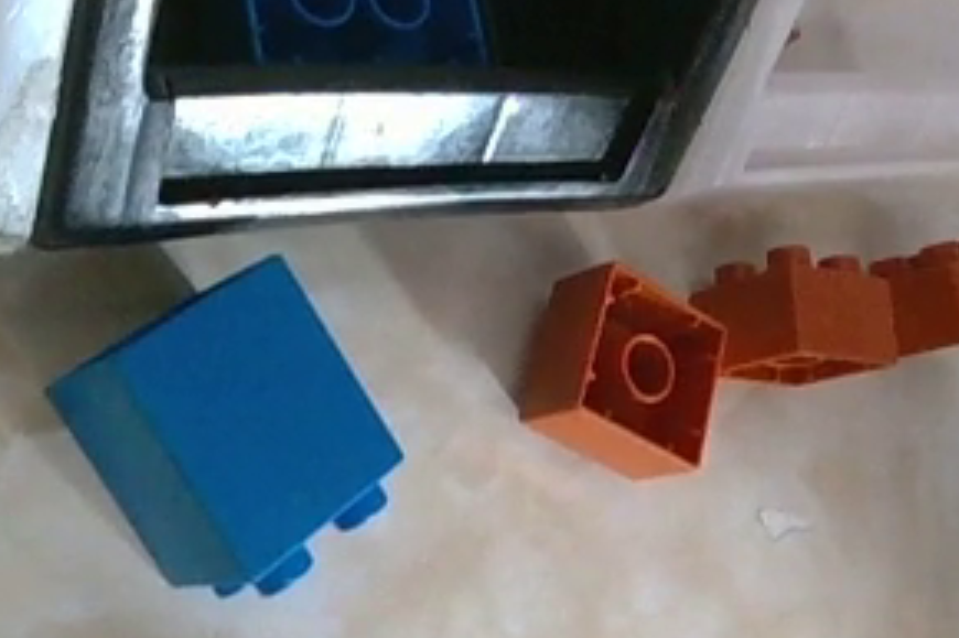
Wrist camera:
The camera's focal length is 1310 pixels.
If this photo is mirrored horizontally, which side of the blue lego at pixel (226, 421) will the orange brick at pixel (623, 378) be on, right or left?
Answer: Left.
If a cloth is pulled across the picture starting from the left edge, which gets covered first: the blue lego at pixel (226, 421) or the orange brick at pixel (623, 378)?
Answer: The blue lego.
